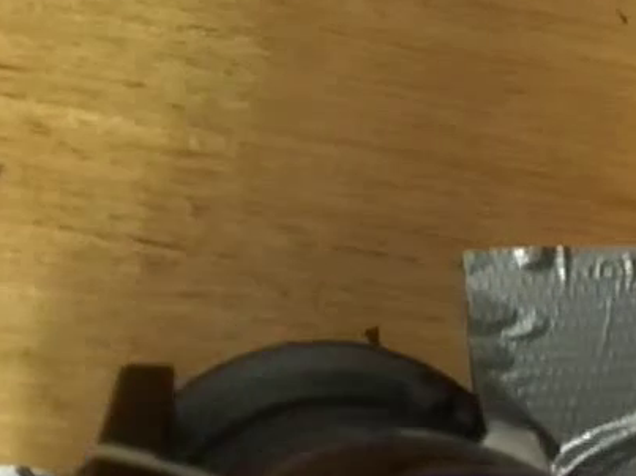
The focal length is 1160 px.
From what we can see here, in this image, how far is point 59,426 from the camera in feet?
0.814

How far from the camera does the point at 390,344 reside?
258mm

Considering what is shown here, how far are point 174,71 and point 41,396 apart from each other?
0.078 m

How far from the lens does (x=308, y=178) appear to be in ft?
0.851

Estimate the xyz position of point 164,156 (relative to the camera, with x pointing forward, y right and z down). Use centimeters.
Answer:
(25.7, -3.4, -1.8)

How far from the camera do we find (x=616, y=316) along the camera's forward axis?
10.35 inches

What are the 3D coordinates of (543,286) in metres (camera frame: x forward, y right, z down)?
(0.262, 0.050, 0.011)

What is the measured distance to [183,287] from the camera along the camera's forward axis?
10.01 inches

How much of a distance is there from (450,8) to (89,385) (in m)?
0.117

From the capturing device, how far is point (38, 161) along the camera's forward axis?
0.254m

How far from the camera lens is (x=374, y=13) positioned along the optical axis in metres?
0.264

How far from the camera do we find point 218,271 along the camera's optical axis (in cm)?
25.5

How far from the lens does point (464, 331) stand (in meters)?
0.260

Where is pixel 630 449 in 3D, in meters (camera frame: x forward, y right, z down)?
(0.259, 0.069, 0.047)

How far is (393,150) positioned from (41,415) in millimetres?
97

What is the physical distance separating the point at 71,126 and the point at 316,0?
0.062m

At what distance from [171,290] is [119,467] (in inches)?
5.08
